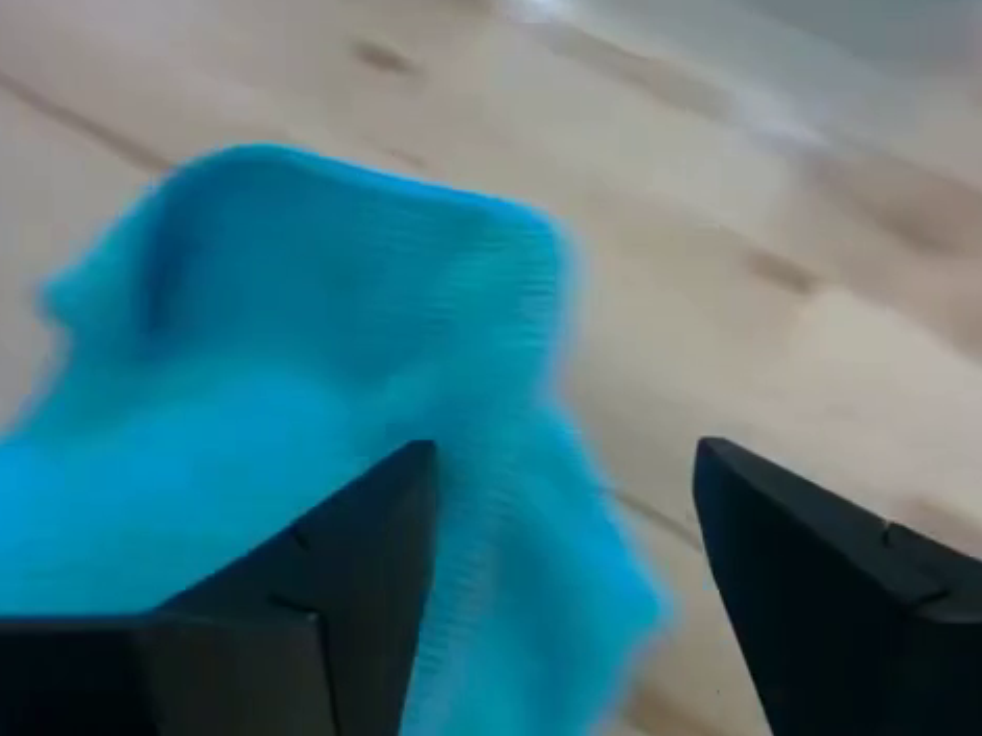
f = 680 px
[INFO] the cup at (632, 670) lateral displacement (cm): cup not found
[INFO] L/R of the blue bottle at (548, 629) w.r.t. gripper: no blue bottle in view
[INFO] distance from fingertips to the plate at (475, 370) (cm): plate not visible
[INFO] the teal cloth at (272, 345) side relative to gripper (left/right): left
